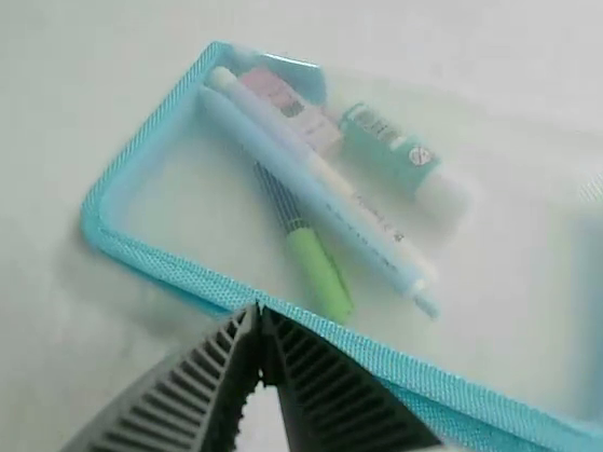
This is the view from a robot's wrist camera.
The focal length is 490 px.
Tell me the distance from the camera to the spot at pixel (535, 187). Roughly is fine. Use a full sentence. The camera is separated from the spot at pixel (535, 187) by 9 in.
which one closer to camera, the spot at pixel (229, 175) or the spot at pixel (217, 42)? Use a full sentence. The spot at pixel (229, 175) and the spot at pixel (217, 42) differ in depth, and the closer of them is the spot at pixel (229, 175).
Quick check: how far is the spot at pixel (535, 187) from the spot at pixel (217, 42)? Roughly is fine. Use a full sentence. The spot at pixel (535, 187) and the spot at pixel (217, 42) are 8 in apart.
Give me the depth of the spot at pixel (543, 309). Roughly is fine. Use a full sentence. The spot at pixel (543, 309) has a depth from the camera of 8 in.
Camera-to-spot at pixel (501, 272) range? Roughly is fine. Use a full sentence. The distance from the camera to the spot at pixel (501, 272) is 8 in.
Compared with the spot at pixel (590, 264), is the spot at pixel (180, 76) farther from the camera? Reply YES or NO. YES
